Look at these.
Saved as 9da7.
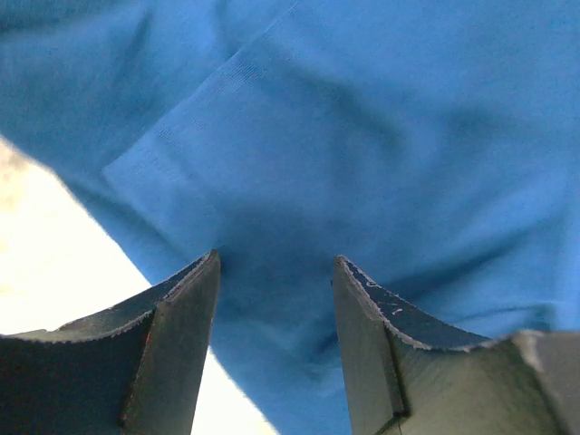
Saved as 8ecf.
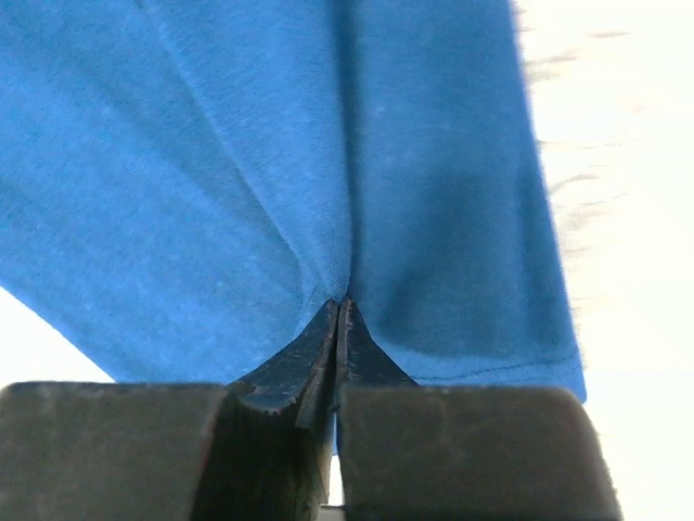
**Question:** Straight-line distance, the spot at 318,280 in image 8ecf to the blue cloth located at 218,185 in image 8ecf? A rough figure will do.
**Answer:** 46 millimeters.

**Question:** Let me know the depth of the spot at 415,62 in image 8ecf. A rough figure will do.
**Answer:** 115 millimeters.

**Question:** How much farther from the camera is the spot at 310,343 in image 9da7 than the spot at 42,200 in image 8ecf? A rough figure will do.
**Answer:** 34 millimeters.

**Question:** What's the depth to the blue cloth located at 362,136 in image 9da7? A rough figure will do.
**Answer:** 153 millimeters.

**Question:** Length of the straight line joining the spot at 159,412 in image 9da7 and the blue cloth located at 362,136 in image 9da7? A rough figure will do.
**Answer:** 125 millimeters.

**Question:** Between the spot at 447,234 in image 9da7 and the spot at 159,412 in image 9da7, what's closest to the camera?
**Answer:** The spot at 159,412 in image 9da7.

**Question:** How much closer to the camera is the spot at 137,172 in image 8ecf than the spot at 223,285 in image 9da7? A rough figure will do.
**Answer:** 29 millimeters.

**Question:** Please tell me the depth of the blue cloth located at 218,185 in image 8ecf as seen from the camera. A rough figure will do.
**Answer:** 138 millimeters.

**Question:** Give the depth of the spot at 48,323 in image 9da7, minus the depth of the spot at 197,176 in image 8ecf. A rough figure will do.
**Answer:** 26 millimeters.

